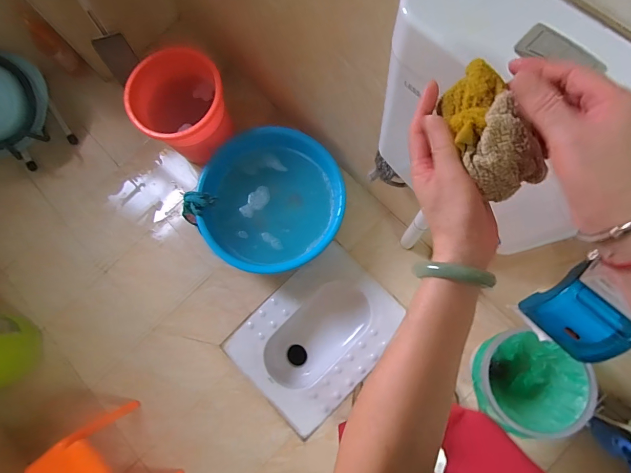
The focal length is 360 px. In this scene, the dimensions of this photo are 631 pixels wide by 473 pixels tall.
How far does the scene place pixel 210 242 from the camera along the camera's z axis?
1.186 meters

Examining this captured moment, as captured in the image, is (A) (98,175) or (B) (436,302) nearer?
(B) (436,302)

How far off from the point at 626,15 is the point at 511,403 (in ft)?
3.240

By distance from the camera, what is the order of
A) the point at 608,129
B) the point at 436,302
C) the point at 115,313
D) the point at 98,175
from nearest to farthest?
the point at 608,129 → the point at 436,302 → the point at 115,313 → the point at 98,175

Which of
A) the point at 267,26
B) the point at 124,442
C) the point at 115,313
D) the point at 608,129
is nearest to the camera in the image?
the point at 608,129

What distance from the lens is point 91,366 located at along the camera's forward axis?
122.7 centimetres

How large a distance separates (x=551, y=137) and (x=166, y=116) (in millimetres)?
1200

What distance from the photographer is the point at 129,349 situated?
125.6cm

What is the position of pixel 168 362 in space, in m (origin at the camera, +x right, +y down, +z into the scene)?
(-0.529, 0.454, 1.278)

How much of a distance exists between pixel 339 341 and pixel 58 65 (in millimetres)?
1618

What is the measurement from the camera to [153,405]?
1248mm

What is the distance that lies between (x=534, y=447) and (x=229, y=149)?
1351 millimetres

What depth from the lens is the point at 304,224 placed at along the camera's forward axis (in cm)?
126.2

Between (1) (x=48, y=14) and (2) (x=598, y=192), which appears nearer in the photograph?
(2) (x=598, y=192)

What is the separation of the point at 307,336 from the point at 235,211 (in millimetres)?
542

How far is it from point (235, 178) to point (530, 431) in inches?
43.59

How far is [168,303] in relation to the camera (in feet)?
4.311

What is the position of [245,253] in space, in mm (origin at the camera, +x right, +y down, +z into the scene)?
(-243, 57, 1233)

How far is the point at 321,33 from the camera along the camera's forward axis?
0.792 meters

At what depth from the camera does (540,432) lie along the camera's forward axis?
899 mm

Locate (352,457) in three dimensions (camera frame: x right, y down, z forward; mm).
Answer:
(29, 176, 288)

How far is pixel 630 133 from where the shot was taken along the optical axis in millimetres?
237

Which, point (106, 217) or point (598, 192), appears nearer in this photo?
point (598, 192)
